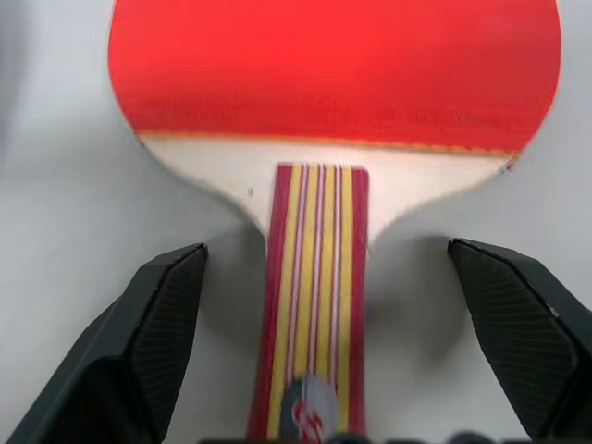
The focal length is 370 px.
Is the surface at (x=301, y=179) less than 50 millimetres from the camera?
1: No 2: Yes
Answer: 1: No
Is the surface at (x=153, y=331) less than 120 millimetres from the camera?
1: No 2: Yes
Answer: 2: Yes
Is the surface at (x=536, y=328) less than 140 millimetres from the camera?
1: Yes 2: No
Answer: 1: Yes
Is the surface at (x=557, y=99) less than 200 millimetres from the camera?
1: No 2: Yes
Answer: 2: Yes
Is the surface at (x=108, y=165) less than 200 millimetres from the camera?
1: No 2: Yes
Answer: 2: Yes
